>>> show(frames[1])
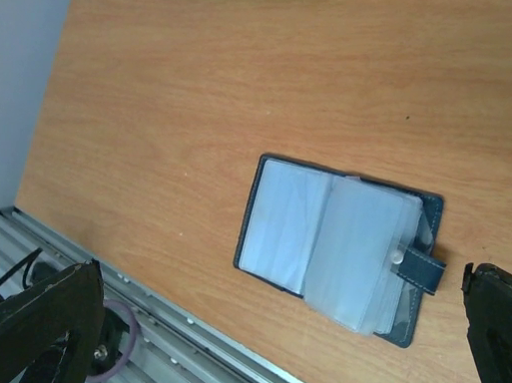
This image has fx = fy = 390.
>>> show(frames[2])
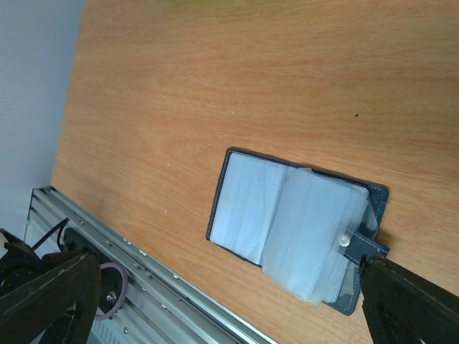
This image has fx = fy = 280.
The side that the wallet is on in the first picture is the right.
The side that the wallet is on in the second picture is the right.
